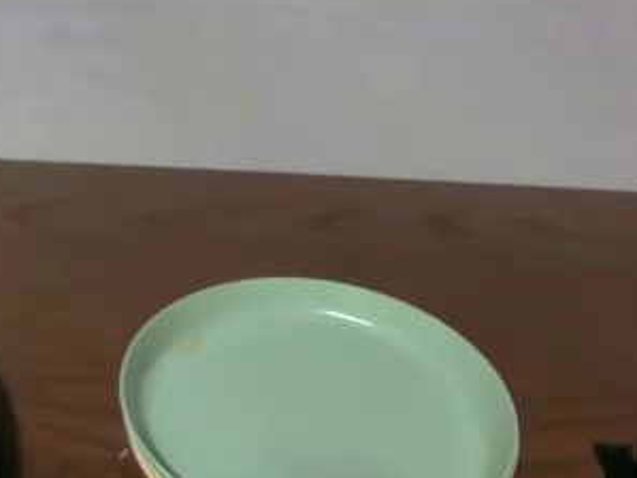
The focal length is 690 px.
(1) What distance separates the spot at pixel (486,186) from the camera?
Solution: 25.0 inches
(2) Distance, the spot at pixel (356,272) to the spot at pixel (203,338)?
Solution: 5.7 inches
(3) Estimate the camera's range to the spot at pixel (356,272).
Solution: 19.2 inches
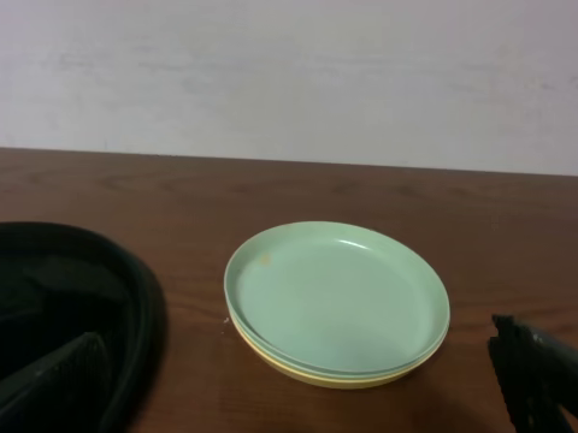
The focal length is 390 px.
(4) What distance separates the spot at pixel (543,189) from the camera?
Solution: 21.9 inches
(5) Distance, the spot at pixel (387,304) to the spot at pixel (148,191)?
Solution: 13.9 inches
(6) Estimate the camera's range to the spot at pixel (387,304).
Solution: 13.5 inches
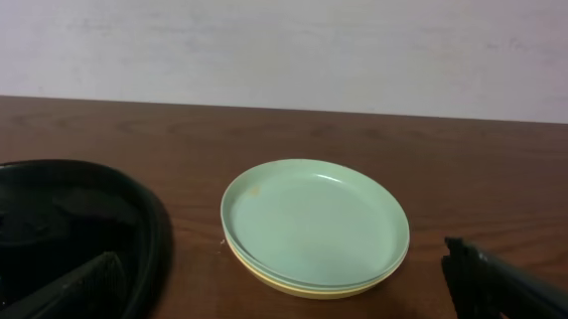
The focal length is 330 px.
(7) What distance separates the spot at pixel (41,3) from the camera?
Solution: 21.6 inches
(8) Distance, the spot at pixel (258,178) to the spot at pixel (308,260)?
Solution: 4.6 inches
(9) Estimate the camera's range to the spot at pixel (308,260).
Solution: 12.3 inches
